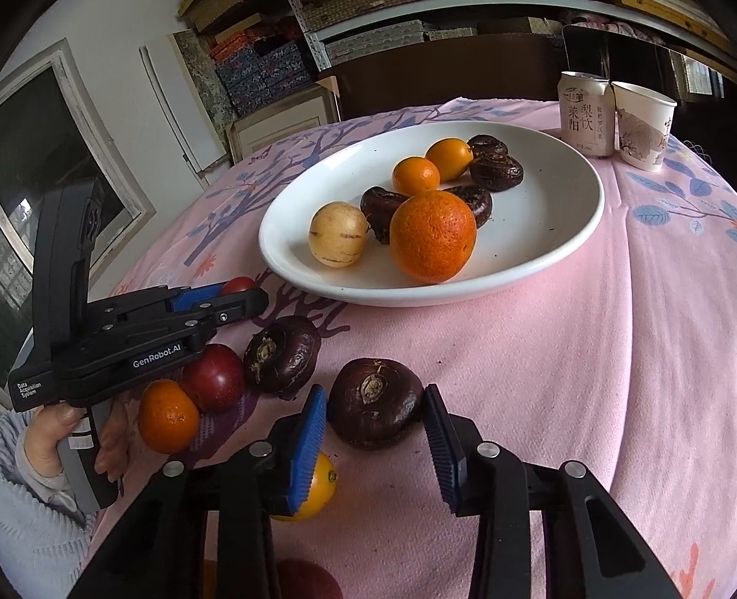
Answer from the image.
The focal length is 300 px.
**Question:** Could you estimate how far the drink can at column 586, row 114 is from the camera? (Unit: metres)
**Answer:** 0.195

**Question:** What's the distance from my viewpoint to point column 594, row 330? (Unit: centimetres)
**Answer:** 11.6

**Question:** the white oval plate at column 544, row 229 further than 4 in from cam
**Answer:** yes

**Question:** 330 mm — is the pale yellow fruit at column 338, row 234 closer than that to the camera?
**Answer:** yes

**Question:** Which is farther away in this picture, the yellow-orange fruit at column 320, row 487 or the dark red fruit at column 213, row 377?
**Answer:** dark red fruit

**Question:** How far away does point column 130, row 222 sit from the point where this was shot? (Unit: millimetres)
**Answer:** 1039

